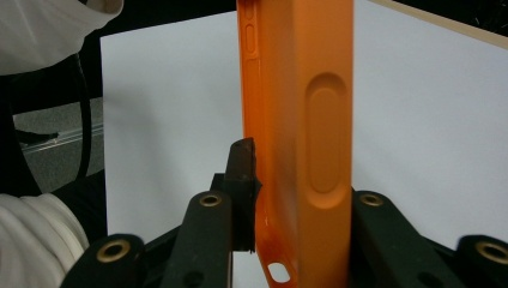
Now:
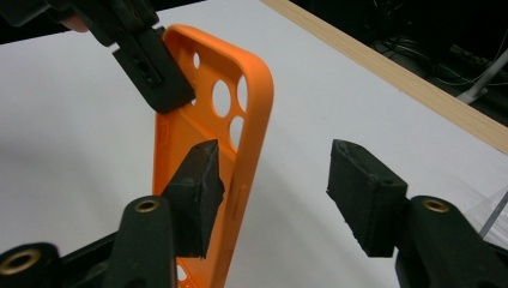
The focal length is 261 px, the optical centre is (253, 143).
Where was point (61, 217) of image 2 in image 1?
[168, 161]
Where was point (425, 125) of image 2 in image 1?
out of view
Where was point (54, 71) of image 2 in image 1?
[167, 48]
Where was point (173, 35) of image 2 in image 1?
moved
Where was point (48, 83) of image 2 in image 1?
[162, 57]
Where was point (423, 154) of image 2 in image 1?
out of view
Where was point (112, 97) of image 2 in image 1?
[217, 68]
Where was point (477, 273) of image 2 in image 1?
on the gripper
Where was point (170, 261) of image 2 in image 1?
on the gripper
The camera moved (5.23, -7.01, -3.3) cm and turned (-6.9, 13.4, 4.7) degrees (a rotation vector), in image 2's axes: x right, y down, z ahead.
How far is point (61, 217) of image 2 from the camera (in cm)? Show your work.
Same point in image 1: (168, 161)
Lens distortion: small
Without the rotation = (168, 161) rotated by (6.9, -13.4, -4.7) degrees = (95, 140)
Disparity in y = 140 - 217 = -77 px
Pixels from centre = 140 - 143 = -3 px
Depth = (focal length * move down - pixels from centre * move ahead) / disparity = (261 * (-7.01) - (-3) * (-3.3)) / (-77) = (-1829.61 - 9.9) / (-77) = -1839.51 / (-77) = 23.9 cm
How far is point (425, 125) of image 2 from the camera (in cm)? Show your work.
Same point in image 1: out of view, so can't triangulate
Depth by eye ≈ 34.5 cm
